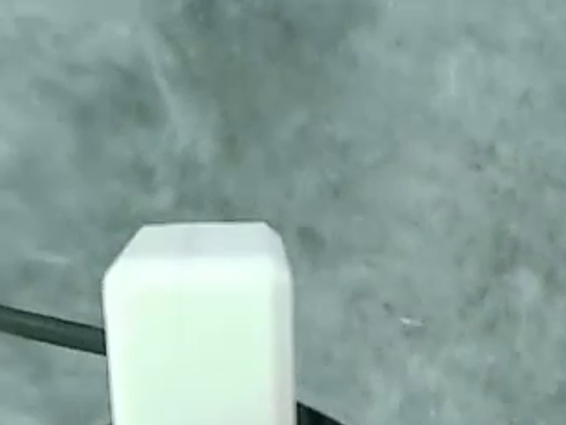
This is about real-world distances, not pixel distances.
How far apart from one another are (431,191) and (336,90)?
0.098ft

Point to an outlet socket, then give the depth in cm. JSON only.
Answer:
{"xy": [200, 341], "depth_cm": 9.5}

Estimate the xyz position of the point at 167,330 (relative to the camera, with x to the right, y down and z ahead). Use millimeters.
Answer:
(-13, 14, 95)

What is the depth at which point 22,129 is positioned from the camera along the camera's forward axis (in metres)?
0.17

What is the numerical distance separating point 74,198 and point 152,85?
28 millimetres

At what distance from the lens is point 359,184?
0.583 ft

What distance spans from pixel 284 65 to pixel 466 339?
0.07 metres

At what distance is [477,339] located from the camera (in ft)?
0.60

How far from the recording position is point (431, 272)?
0.592 feet

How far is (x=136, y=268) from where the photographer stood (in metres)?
0.09

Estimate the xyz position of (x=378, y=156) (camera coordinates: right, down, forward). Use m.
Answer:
(0.020, -0.012, 0.178)

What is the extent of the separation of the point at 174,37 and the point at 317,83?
0.101 feet

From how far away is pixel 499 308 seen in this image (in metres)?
0.18

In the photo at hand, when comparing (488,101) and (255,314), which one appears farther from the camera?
(488,101)

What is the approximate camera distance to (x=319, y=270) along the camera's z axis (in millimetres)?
176

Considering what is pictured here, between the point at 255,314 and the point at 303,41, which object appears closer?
the point at 255,314

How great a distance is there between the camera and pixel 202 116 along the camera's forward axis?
172mm
